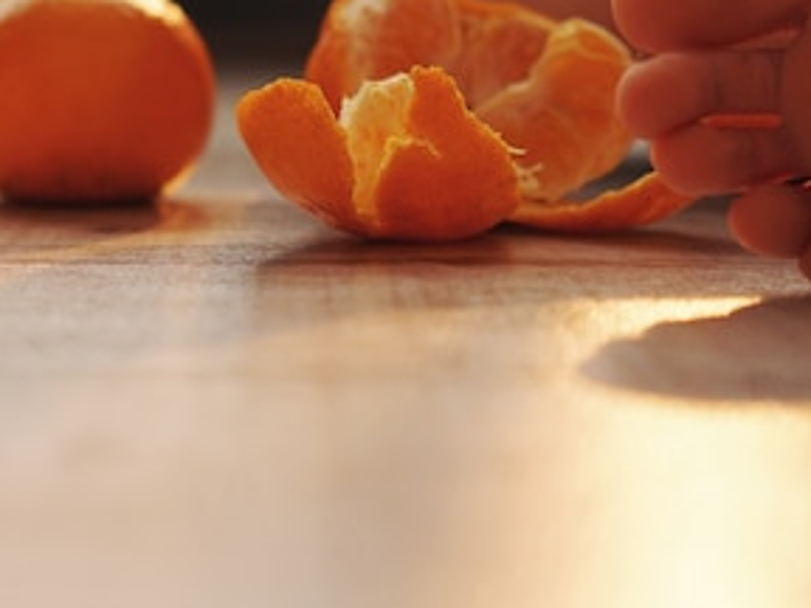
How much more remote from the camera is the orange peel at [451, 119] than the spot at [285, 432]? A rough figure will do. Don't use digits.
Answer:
Eleven centimetres
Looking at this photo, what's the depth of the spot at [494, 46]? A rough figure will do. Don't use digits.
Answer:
Fifty-seven centimetres
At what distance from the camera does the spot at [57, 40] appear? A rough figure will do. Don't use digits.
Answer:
Fifty-eight centimetres
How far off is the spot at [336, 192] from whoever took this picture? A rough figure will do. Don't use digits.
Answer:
Fifty-two centimetres
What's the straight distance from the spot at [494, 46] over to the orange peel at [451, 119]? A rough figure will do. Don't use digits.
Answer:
Seven centimetres
